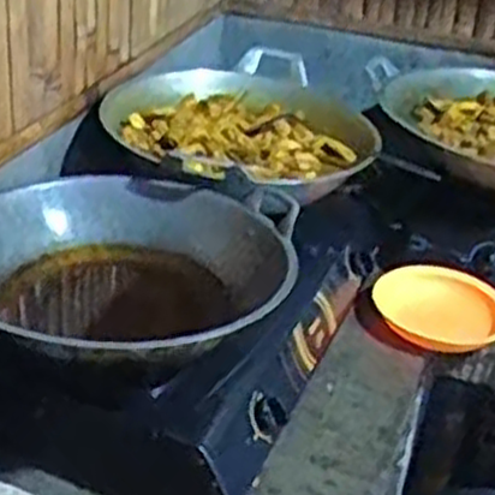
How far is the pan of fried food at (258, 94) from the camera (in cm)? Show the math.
Opposite edges: (109, 91), (372, 162)
Physical size ≈ 43.3 cm
Size in the image = √((372 - 109)² + (162 - 91)²) = 272 px
Focal length ≈ 920 px
Distance = focal length × physical size / size in the image = 920 × 43.3 / 272 = 146.5 cm
